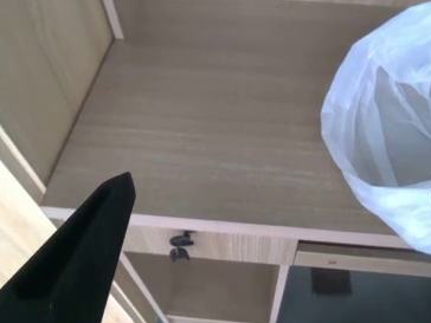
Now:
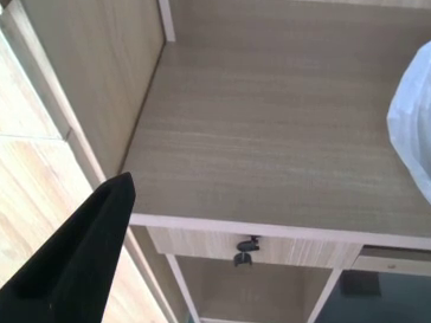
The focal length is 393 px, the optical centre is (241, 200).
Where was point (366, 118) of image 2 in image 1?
[306, 115]
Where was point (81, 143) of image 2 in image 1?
[1, 138]
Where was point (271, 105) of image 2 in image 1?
[213, 102]
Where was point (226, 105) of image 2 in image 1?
[168, 102]
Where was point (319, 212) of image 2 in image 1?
[248, 207]
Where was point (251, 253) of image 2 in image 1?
[186, 248]
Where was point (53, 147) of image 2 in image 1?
out of view
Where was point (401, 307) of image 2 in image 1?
[371, 304]
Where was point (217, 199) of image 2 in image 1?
[148, 194]
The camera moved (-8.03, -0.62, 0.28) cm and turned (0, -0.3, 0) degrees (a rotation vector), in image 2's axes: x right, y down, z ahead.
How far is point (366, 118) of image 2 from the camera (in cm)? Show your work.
Match in image 1: (306, 115)
Lens distortion: small
Without the rotation = (306, 115) rotated by (0, 0.3, 0) degrees = (308, 115)
Parallax in x = 308 - 366 = -58 px
Pixels from centre = 308 - 241 = 67 px
Depth = (focal length × move right - pixels from centre × move ahead) / parallax = (393 × (-8.03) - 67 × 0.28) / (-58) = (-3155.79 - 18.76) / (-58) = -3174.55 / (-58) = 54.7 cm
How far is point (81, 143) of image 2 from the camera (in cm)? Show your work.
Match in image 1: (1, 138)
Lens distortion: small
Without the rotation = (1, 138) rotated by (0, 0.3, 0) degrees = (4, 138)
Parallax in x = 4 - 81 = -77 px
Pixels from centre = 4 - 241 = -237 px
Depth = (focal length × move right - pixels from centre × move ahead) / parallax = (393 × (-8.03) - (-237) × 0.28) / (-77) = (-3155.79 - (-66.36)) / (-77) = -3089.43 / (-77) = 40.1 cm
